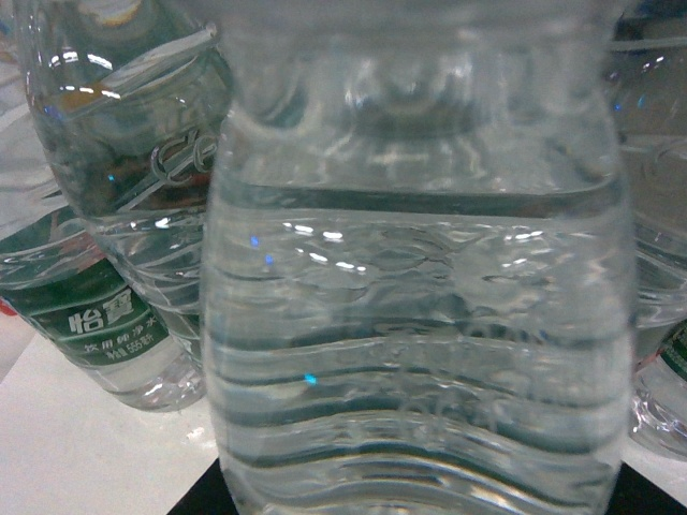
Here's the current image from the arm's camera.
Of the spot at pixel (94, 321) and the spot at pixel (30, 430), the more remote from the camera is the spot at pixel (30, 430).
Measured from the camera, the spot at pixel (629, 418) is 190 millimetres away.
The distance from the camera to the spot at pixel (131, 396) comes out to 210 millimetres.
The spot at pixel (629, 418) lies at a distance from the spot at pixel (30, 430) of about 305 millimetres.
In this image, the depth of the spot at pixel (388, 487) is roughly 81 millimetres.
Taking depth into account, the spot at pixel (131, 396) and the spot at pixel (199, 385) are 32 millimetres apart.
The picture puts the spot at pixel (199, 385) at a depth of 223 millimetres.
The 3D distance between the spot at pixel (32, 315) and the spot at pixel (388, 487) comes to 145 millimetres.
